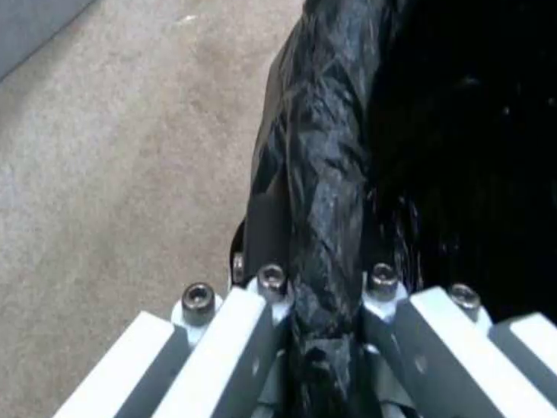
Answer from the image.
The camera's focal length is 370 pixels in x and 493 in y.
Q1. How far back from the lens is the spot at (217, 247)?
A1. 17.2 inches.

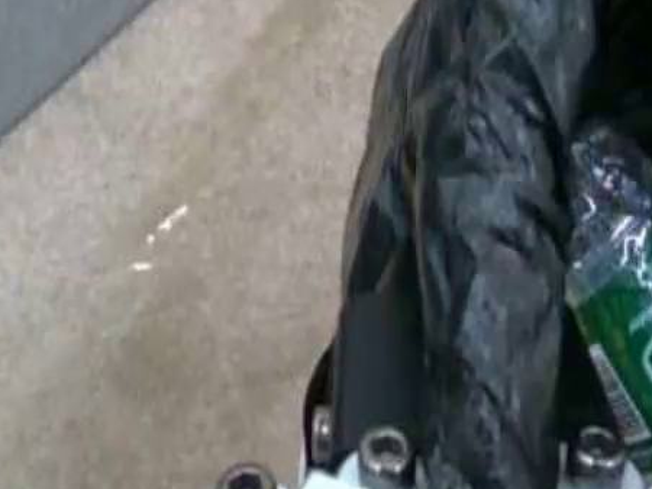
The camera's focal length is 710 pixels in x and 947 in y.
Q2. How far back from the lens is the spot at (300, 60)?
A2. 24.4 inches.

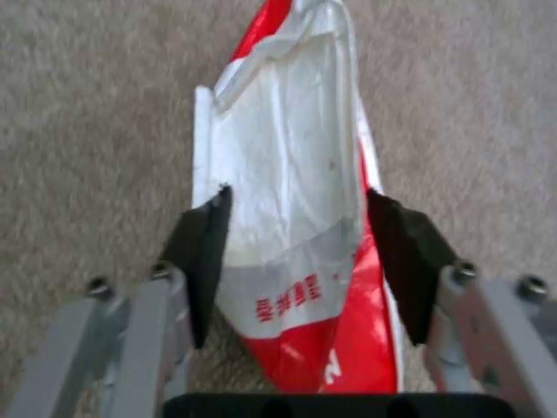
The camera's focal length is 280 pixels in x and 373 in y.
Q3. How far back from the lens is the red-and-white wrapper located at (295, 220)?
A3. 4.7 inches.

